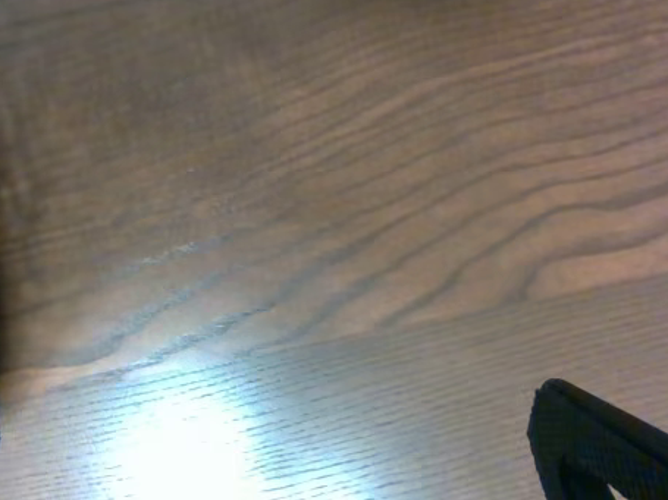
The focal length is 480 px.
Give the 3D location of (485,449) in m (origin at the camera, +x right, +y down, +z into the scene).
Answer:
(0.081, 0.109, 0.270)

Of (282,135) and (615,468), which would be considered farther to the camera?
(282,135)

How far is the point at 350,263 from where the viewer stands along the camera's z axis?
255 mm

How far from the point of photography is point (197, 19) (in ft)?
0.775

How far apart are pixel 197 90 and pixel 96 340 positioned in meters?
0.148

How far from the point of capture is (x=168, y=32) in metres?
0.236

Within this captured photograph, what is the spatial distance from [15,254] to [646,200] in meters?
0.335

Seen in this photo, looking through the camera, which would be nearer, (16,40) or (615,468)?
(615,468)

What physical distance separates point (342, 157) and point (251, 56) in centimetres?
7.0

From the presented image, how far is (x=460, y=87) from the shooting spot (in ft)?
0.814

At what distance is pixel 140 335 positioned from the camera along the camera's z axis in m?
0.252

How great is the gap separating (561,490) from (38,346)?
0.261m

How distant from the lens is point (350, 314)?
258 millimetres

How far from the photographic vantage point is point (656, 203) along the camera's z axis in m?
0.261

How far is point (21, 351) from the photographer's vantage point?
24.9 centimetres

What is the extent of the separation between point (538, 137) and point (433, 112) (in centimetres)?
5.4

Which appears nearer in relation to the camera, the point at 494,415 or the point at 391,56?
the point at 391,56

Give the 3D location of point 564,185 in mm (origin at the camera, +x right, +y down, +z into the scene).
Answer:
(116, -33, 257)

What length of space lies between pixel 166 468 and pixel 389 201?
19.4 centimetres

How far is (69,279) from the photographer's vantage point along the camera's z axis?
0.809 ft

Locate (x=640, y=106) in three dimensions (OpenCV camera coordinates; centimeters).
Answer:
(15.1, -7.2, 25.5)
